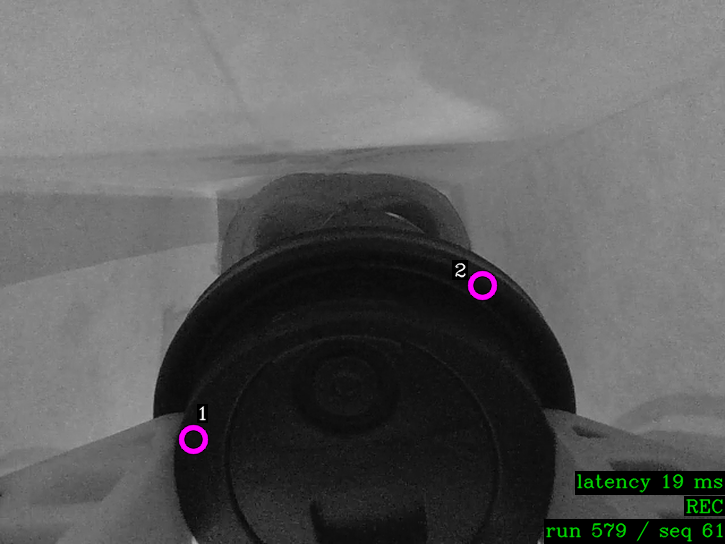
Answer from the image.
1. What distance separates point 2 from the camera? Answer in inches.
3.2 inches
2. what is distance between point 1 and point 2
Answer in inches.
2.3 inches
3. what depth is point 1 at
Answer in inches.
3.0 inches
